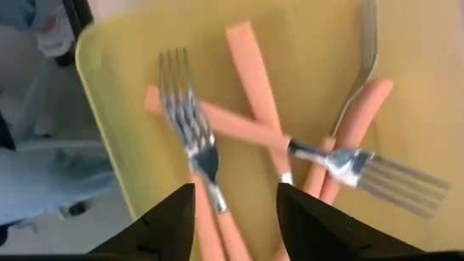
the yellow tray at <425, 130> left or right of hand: right
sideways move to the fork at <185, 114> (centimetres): 3.4 to the left
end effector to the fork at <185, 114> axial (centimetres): 10.3
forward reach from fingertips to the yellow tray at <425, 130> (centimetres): 8.4
